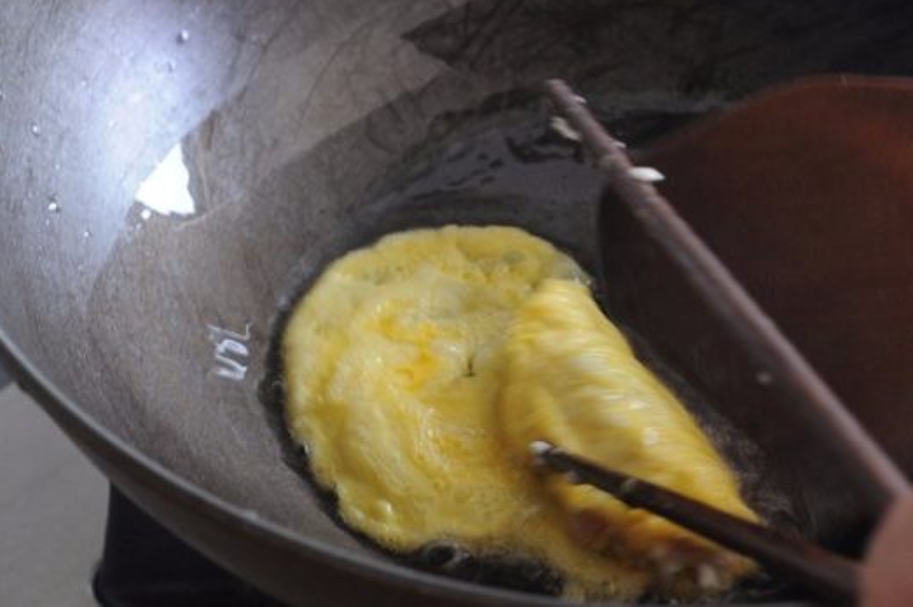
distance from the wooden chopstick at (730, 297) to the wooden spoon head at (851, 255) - 4 inches.
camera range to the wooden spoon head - 18 inches.
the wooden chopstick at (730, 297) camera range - 14 inches.
